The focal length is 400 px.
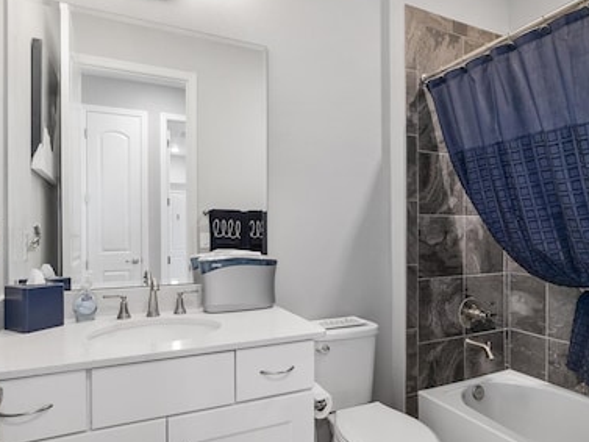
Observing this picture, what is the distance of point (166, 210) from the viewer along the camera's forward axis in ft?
5.35

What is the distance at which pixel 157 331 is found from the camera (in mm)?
1449

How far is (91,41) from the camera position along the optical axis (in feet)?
5.03

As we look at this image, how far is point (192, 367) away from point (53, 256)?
73cm

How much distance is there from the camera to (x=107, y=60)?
1549 mm

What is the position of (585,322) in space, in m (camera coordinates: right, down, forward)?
(1.30, 0.46, 1.75)

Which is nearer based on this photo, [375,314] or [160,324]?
[160,324]

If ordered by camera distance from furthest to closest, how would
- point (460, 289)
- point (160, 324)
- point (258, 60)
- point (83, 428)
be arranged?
point (460, 289) > point (258, 60) > point (160, 324) > point (83, 428)

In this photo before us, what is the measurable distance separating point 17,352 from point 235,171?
1.00 m

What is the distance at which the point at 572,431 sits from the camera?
177cm

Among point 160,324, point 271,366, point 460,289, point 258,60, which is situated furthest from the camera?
point 460,289

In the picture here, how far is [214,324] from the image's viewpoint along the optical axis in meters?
1.44

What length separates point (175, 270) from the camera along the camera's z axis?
5.35ft

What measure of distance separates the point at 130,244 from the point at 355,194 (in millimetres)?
1073

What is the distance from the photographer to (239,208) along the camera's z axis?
68.6 inches

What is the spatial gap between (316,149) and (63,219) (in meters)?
1.10

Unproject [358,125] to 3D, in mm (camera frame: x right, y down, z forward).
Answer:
(328, -480, 2049)

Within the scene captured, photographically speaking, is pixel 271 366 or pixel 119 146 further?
pixel 119 146

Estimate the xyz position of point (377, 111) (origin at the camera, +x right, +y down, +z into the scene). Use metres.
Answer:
(0.43, -0.57, 2.10)

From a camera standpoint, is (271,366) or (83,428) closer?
(83,428)

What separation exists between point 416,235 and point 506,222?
16.6 inches

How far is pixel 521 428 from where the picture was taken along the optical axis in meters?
1.95

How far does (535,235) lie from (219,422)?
4.70 ft
